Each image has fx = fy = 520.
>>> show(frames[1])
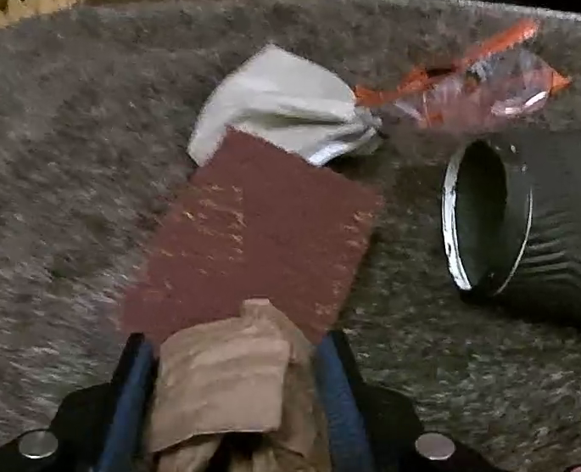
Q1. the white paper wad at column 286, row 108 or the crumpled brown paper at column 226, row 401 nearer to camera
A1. the crumpled brown paper

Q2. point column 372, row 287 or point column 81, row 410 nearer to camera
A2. point column 81, row 410

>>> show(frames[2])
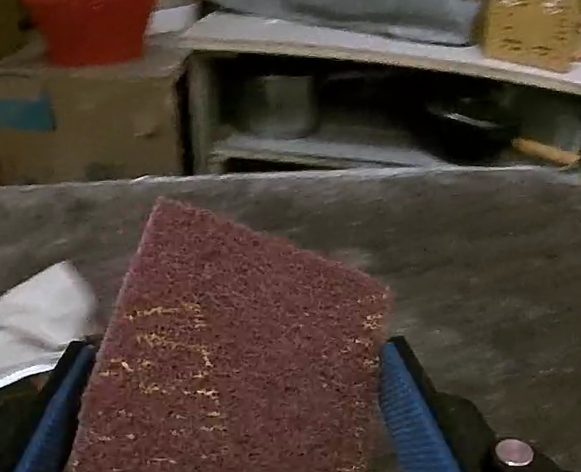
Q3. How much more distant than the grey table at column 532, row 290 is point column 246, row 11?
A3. 54.8 cm

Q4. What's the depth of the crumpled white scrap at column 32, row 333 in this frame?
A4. 27.2 cm

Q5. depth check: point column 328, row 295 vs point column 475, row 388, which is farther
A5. point column 475, row 388

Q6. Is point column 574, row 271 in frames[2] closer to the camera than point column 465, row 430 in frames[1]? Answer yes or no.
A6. no

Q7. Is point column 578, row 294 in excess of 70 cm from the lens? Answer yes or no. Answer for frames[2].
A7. no

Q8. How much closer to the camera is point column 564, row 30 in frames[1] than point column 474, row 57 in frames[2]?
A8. 39.2 cm

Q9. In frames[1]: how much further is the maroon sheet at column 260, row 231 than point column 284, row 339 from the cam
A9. 6.2 cm

